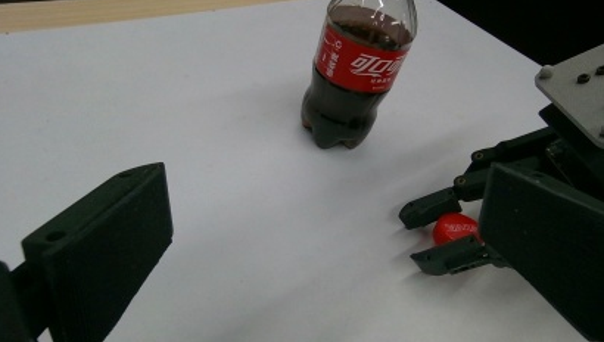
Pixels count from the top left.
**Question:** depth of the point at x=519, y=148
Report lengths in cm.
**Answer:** Around 20.5 cm

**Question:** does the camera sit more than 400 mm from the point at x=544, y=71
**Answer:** No

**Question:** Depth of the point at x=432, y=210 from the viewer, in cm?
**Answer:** Around 21.9 cm

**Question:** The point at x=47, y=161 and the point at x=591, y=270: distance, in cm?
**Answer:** Around 27.4 cm

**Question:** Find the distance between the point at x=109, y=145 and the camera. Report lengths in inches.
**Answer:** Around 9.1 in

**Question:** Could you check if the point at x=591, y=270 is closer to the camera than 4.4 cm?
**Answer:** No

